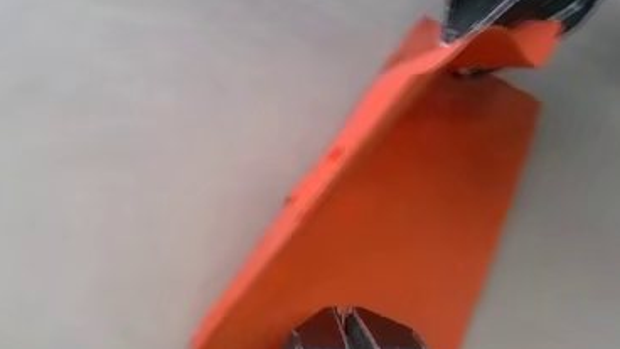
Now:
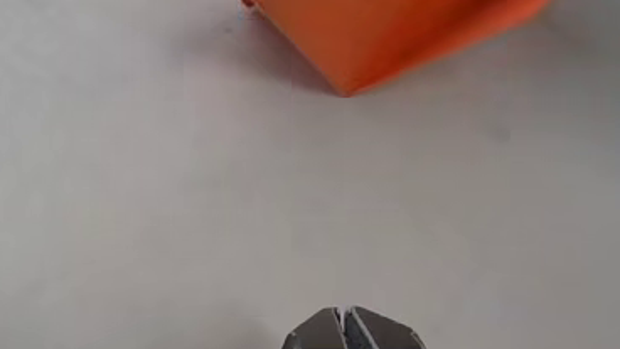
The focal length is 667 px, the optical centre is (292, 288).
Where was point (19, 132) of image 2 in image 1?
out of view
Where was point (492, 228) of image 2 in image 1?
out of view
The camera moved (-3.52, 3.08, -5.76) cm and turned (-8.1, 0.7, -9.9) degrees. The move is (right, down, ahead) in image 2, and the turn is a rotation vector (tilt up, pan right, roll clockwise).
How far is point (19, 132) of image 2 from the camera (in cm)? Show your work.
Same point in image 1: out of view, so can't triangulate
Depth by eye ≈ 13.1 cm
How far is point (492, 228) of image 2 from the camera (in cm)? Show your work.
Same point in image 1: out of view, so can't triangulate
Depth by eye ≈ 15.3 cm
